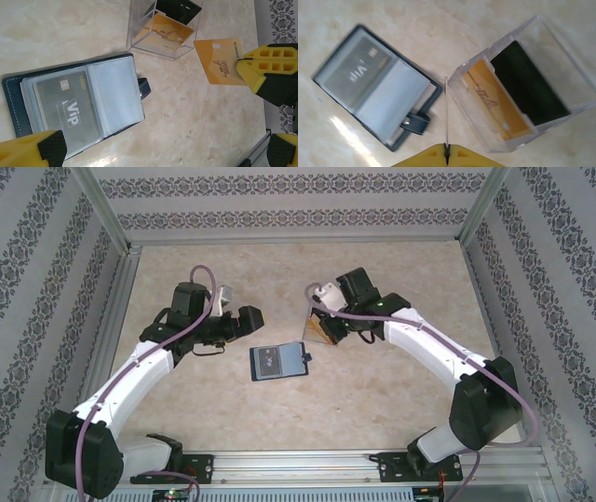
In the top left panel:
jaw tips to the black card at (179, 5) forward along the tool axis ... 10.2in
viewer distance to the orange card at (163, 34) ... 12.7in
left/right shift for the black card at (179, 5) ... 0.8in to the right
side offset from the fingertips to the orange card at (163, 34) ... 0.2in to the left
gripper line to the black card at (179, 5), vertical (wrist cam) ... 0.7in up
